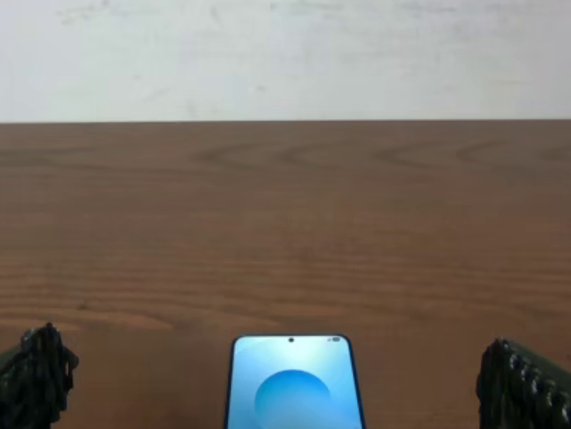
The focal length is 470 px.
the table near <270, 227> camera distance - 16.4 inches
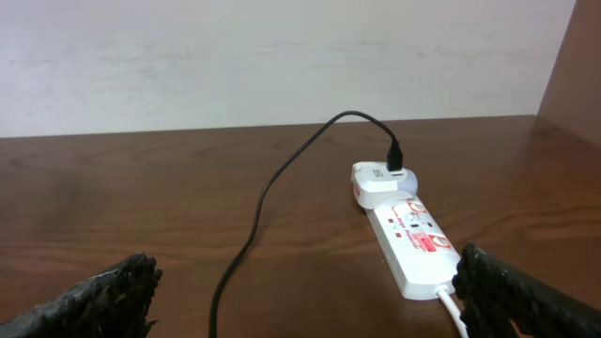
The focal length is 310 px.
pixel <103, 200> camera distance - 16.0 inches
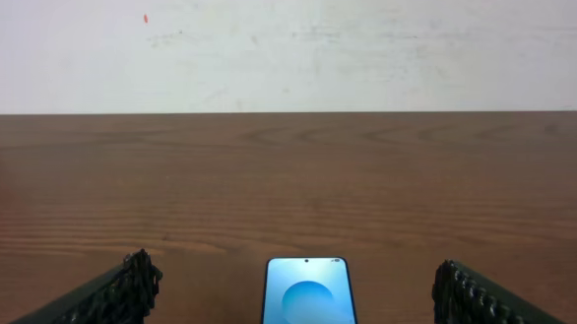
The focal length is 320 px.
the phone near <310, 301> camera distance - 10.3 inches
